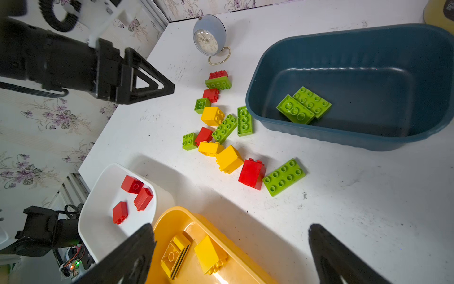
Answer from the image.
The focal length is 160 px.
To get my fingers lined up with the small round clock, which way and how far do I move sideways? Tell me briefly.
About 0.048 m to the left, I think.

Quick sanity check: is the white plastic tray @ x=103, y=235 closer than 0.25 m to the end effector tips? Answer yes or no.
no

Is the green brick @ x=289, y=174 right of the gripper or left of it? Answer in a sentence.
I'd say right.

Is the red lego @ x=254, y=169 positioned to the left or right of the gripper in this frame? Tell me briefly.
Confirmed: right.

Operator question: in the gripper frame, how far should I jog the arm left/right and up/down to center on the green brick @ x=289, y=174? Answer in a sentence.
You'd move 0.099 m to the right and 0.075 m down.

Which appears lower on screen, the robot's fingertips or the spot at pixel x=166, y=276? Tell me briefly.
The spot at pixel x=166, y=276 is lower in the frame.

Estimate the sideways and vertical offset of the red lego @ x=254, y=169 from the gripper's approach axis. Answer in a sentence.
The alignment correction needed for the red lego @ x=254, y=169 in the gripper's frame is 0.044 m to the right and 0.073 m down.

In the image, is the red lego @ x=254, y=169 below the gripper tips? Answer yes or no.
No.

